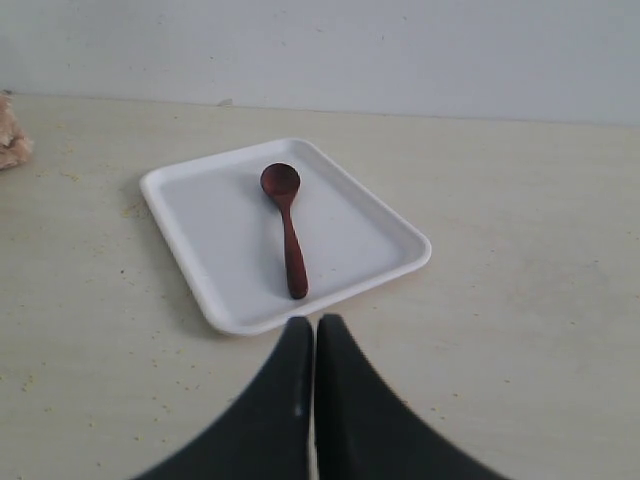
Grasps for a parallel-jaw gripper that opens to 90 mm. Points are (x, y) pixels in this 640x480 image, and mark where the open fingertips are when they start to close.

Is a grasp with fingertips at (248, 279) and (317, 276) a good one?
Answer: No

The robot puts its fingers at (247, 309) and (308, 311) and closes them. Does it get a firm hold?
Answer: No

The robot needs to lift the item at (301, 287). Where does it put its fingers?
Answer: [[271, 227], [303, 226]]

